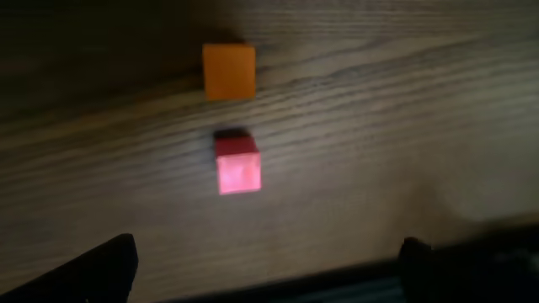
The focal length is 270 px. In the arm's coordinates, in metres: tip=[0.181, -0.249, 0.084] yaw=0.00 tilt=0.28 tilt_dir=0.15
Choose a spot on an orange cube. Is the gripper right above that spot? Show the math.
Orange cube: pixel (227, 71)
Spot straight below the gripper: (238, 165)
Gap right in the picture ≈ -0.002 m
Gap up in the picture ≈ 0.053 m
Picture right, in the arm's axes = (cos(yaw), sin(yaw)) = (cos(0.00), sin(0.00)) = (1.000, 0.000)
Picture up, in the arm's axes = (-sin(yaw), cos(yaw)) = (0.000, 1.000)
Move = gap right * picture right + gap up * picture up = -0.002 * (1.000, 0.000) + 0.053 * (0.000, 1.000) = (-0.002, 0.053) m
Goal = tip + move = (0.181, -0.249) + (-0.002, 0.053) = (0.179, -0.196) m
Distance to move = sqrt((-0.002)^2 + 0.053^2) = 0.053 m
Lined up (within 0.02 m)? 0.053 >= 0.02, so no
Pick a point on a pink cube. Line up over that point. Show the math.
Pink cube: pixel (238, 172)
Spot straight below the gripper: (238, 165)
Gap right in the picture ≈ 0.001 m
Gap up in the picture ≈ -0.005 m
Picture right, in the arm's axes = (cos(yaw), sin(yaw)) = (cos(0.00), sin(0.00)) = (1.000, 0.000)
Picture up, in the arm's axes = (-sin(yaw), cos(yaw)) = (0.000, 1.000)
Move = gap right * picture right + gap up * picture up = 0.001 * (1.000, 0.000) + (-0.005) * (0.000, 1.000) = (0.001, -0.005) m
Goal = tip + move = (0.181, -0.249) + (0.001, -0.005) = (0.182, -0.254) m
Distance to move = sqrt(0.001^2 + (-0.005)^2) = 0.005 m
Lined up already (within 0.02 m)? 0.005 < 0.02, so yes
